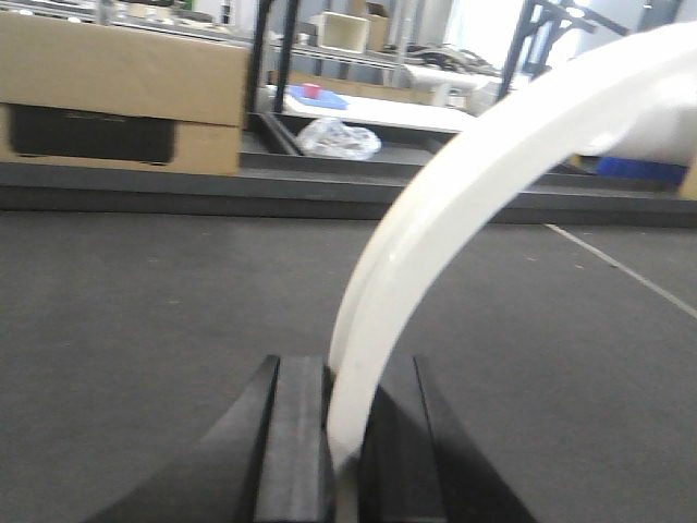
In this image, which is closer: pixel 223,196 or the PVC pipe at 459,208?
Going with the PVC pipe at 459,208.
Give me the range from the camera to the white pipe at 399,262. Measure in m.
Somewhere near 0.093 m.
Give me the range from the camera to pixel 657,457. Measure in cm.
It's about 59.2 cm away.
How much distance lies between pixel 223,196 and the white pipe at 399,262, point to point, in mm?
It's about 870 mm.
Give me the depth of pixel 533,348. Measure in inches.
Its depth is about 29.7 in.
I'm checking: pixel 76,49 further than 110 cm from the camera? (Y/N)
N
